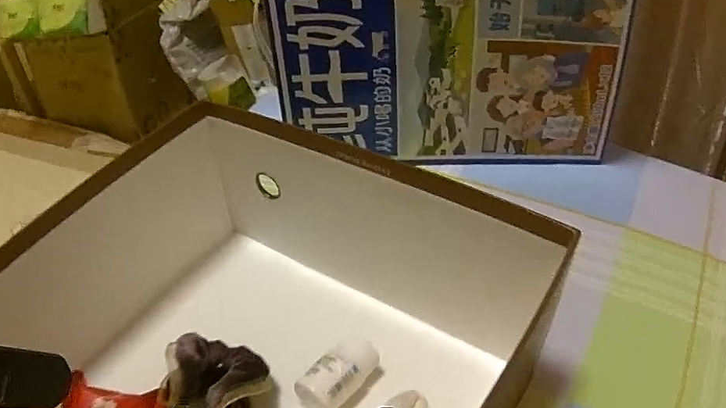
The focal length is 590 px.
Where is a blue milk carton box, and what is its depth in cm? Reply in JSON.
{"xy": [441, 23], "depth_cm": 37.9}
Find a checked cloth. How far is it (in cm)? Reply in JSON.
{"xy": [715, 366], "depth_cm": 30.5}
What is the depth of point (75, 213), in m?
0.319
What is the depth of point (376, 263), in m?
0.356
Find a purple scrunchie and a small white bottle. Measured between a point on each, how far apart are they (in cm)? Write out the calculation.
Purple scrunchie: pixel (218, 370), depth ≈ 32.5 cm
Small white bottle: pixel (335, 377), depth ≈ 31.8 cm
Gap in the image plane ≈ 6.5 cm
Depth gap = 32.5 - 31.8 = 0.7 cm
Distance = √(gap in the image plane² + depth gap²) = √(6.5² + 0.7²) = 6.5 cm
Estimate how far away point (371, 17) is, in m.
0.382
